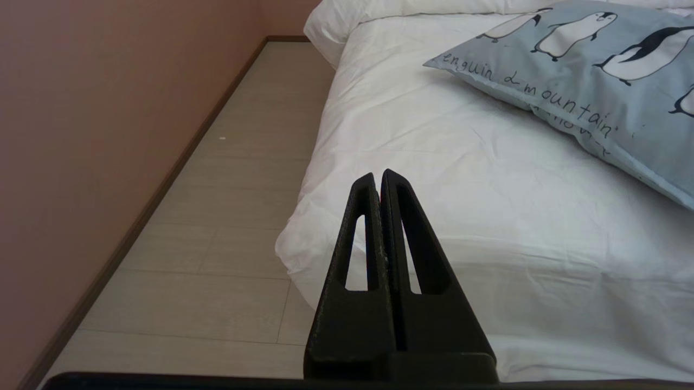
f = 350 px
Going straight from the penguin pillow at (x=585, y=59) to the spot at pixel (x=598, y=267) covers 300 millimetres.
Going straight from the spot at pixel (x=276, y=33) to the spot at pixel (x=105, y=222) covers 2012 millimetres.
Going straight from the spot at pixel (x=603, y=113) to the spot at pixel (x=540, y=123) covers 121 millimetres.
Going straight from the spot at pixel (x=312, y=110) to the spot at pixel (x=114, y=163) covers 965 millimetres.
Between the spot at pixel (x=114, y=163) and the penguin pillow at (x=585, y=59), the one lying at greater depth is the spot at pixel (x=114, y=163).
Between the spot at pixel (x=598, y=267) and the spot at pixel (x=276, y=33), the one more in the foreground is the spot at pixel (x=598, y=267).
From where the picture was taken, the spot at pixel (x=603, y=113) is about 478 millimetres away.
